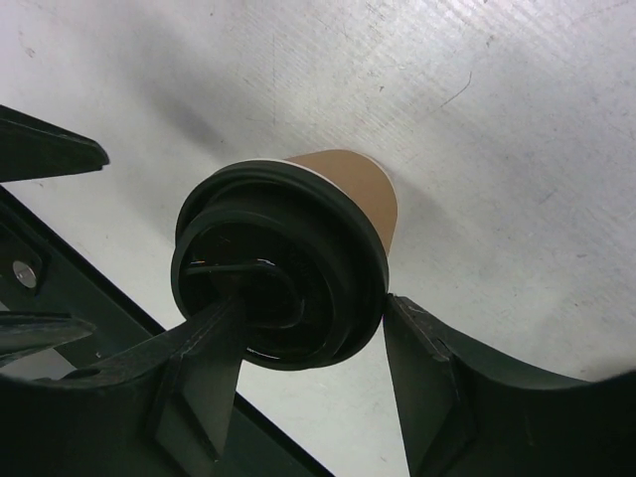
For the surface at (546, 66) versus the surface at (270, 38), the deeper object is the surface at (270, 38).
The camera sees the surface at (80, 458) at a depth of 0.05 m.
In camera coordinates, the surface at (333, 339) has a depth of 0.13 m.
The distance of the surface at (80, 458) from the surface at (607, 171) is about 0.22 m.
In terms of distance to the camera, between the surface at (47, 255) and the surface at (607, 171) the larger belongs to the surface at (47, 255).
